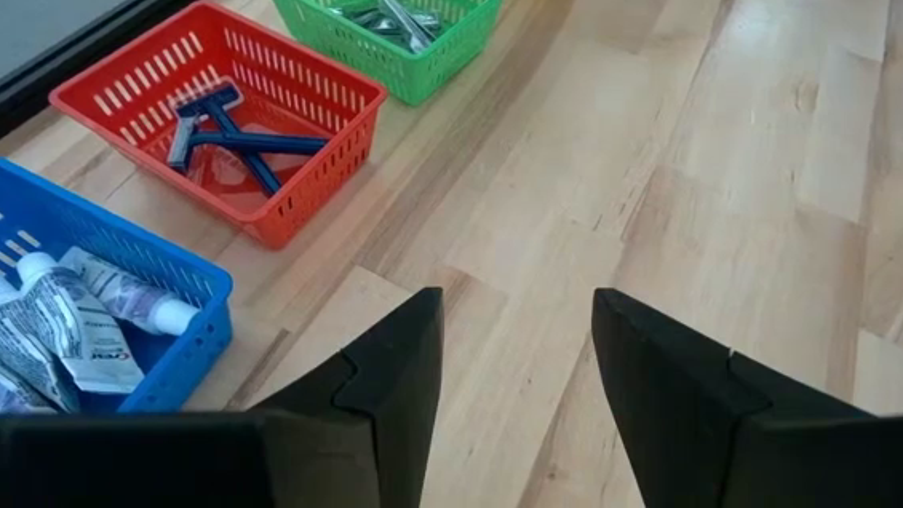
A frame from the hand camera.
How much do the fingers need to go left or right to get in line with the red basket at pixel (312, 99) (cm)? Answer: Left: 11.5 cm.
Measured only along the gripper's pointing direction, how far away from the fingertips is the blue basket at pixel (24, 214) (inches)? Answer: Roughly 6.3 in.
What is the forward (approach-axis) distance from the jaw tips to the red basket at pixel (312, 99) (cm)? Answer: Roughly 24.4 cm.
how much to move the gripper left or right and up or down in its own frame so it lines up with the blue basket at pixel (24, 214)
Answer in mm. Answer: Left: 250 mm, down: 33 mm.
